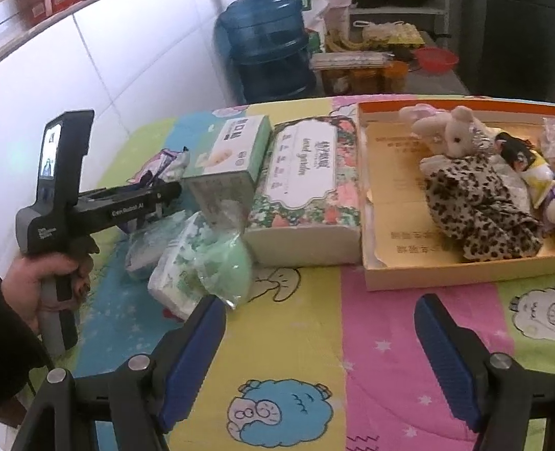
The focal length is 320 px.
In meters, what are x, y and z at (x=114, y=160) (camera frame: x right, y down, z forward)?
(-0.284, -0.107, 0.480)

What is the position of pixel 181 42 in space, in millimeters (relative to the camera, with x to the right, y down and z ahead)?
(-263, -460, 678)

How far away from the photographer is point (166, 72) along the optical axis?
2.087ft

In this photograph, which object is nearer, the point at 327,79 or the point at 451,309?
the point at 451,309

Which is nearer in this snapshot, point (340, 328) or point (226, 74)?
point (340, 328)

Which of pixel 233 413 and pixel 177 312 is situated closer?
pixel 233 413

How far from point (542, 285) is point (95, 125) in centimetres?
63.6

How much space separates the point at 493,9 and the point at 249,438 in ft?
6.72

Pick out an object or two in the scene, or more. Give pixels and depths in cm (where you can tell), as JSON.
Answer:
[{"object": "water bottle", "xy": [270, 45]}, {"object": "floral tissue box", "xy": [311, 178], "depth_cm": 24.0}, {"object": "green tissue box", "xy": [229, 158], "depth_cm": 27.1}]

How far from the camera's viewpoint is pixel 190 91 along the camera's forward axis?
74.7 centimetres

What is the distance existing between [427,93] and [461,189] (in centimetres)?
87.5

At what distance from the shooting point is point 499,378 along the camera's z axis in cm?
5.8

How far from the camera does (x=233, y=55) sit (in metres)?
0.94

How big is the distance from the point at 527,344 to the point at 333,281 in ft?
0.54

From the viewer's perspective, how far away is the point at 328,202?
0.731ft

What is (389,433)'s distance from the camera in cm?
16.3

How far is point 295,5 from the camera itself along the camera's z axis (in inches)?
31.12

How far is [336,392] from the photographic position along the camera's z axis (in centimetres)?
19.2
